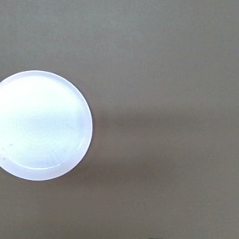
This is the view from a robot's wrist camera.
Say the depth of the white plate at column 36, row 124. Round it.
about 53cm

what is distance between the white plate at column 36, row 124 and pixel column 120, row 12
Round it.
about 23cm

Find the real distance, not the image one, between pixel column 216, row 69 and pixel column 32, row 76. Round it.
about 30cm

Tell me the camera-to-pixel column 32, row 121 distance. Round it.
about 53cm

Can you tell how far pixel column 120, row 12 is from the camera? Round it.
about 52cm

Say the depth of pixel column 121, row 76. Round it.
about 54cm

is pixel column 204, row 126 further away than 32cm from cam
yes

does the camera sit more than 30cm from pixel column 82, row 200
yes

